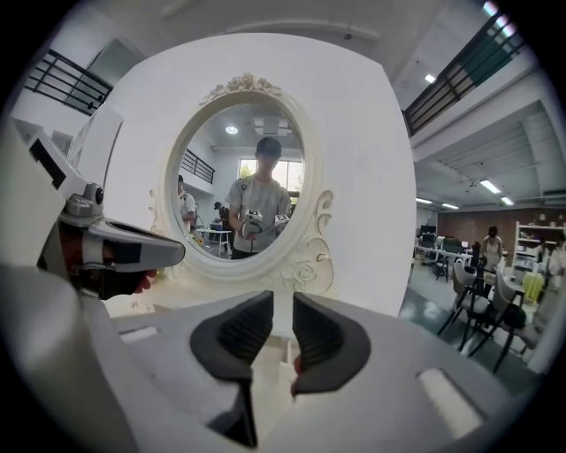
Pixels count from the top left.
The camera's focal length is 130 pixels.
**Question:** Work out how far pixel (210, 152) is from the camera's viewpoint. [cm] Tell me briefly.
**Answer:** Close to 37.1 centimetres.

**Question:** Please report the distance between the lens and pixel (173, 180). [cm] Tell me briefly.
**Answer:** About 36.4 centimetres from the camera.

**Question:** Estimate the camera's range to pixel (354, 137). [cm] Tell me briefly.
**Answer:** I'd say 33.9 centimetres.

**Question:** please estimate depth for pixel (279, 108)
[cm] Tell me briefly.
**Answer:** Pixel (279, 108) sits about 33.5 centimetres away.

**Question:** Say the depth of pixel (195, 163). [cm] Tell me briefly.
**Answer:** Maybe 37.0 centimetres.

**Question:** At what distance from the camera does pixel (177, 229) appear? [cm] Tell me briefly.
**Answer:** Looks like 35.9 centimetres.

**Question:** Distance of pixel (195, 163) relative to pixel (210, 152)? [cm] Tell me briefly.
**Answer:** That's roughly 6.4 centimetres.

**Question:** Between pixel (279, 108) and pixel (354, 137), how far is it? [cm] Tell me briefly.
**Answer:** Just about 24.9 centimetres.

